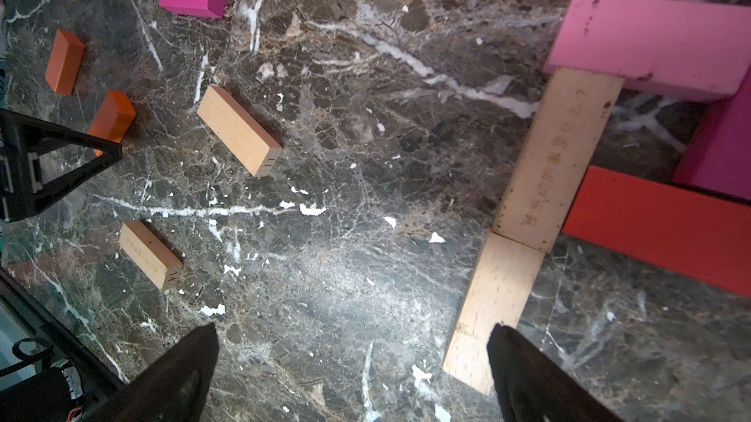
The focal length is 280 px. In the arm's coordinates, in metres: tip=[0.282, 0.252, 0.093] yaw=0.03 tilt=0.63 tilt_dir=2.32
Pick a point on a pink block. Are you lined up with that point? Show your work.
Pink block: pixel (675, 45)
Spot straight below the gripper: (409, 270)
Gap right in the image ≈ 0.105 m
Gap up in the image ≈ 0.101 m
Image right, in the arm's axes = (cos(yaw), sin(yaw)) = (cos(0.03), sin(0.03)) = (1.000, 0.030)
Image up, in the arm's axes = (-sin(yaw), cos(yaw)) = (-0.030, 1.000)
Move = gap right · image right + gap up · image up = 0.105 · (1.000, 0.030) + 0.101 · (-0.030, 1.000) = (0.102, 0.104) m
Target = tip + move = (0.282, 0.252) + (0.102, 0.104) = (0.384, 0.356) m
Length of the move = √(0.102² + 0.104²) = 0.146 m
Lined up (within 0.02 m)? 0.146 ≥ 0.02, so no
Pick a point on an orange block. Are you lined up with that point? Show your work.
Orange block: pixel (68, 48)
Spot straight below the gripper: (409, 270)
Gap right in the image ≈ -0.370 m
Gap up in the image ≈ 0.181 m
Image right, in the arm's axes = (cos(yaw), sin(yaw)) = (cos(0.03), sin(0.03)) = (1.000, 0.030)
Image up, in the arm's axes = (-sin(yaw), cos(yaw)) = (-0.030, 1.000)
Move = gap right · image right + gap up · image up = -0.370 · (1.000, 0.030) + 0.181 · (-0.030, 1.000) = (-0.375, 0.170) m
Target = tip + move = (0.282, 0.252) + (-0.375, 0.170) = (-0.093, 0.422) m
Length of the move = √((-0.375)² + 0.170²) = 0.412 m
Lined up (within 0.02 m)? 0.412 ≥ 0.02, so no
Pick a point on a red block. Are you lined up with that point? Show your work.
Red block: pixel (669, 211)
Spot straight below the gripper: (409, 270)
Gap right in the image ≈ 0.105 m
Gap up in the image ≈ 0.042 m
Image right, in the arm's axes = (cos(yaw), sin(yaw)) = (cos(0.03), sin(0.03)) = (1.000, 0.030)
Image up, in the arm's axes = (-sin(yaw), cos(yaw)) = (-0.030, 1.000)
Move = gap right · image right + gap up · image up = 0.105 · (1.000, 0.030) + 0.042 · (-0.030, 1.000) = (0.104, 0.045) m
Target = tip + move = (0.282, 0.252) + (0.104, 0.045) = (0.386, 0.297) m
Length of the move = √(0.104² + 0.045²) = 0.113 m
Lined up (within 0.02 m)? 0.113 ≥ 0.02, so no
